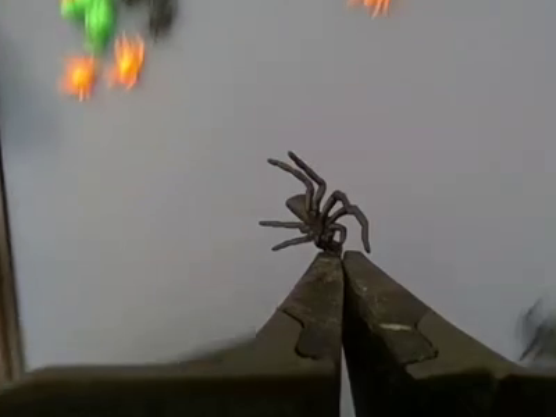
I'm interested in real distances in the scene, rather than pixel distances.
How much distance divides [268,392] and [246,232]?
21.1 cm

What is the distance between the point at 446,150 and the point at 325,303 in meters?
0.16

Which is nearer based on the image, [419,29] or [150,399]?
[150,399]

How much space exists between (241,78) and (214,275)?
113 mm

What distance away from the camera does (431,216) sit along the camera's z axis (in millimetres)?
209

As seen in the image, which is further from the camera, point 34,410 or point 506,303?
point 506,303

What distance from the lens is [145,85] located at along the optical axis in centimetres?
29.0

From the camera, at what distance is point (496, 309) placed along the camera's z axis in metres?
0.19

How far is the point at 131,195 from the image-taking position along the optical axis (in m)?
0.28

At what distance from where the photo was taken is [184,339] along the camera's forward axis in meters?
0.25

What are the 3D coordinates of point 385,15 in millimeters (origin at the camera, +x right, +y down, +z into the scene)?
(57, -102, 234)

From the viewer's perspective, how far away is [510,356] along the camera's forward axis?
18.7cm

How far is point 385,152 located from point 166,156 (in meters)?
0.13

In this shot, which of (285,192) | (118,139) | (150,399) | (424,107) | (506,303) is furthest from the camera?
(118,139)

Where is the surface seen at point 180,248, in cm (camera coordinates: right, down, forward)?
(-5.5, 2.2, 26.0)

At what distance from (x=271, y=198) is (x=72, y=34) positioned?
201 millimetres

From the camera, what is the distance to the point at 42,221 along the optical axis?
30.6cm

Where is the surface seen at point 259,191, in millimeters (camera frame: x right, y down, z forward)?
(-10, -9, 246)

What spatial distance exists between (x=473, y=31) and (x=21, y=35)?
1.047ft

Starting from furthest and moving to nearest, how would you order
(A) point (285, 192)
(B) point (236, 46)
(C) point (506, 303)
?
(B) point (236, 46)
(A) point (285, 192)
(C) point (506, 303)

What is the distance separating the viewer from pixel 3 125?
1.106 ft

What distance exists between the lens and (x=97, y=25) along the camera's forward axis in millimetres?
302

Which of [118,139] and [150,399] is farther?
[118,139]
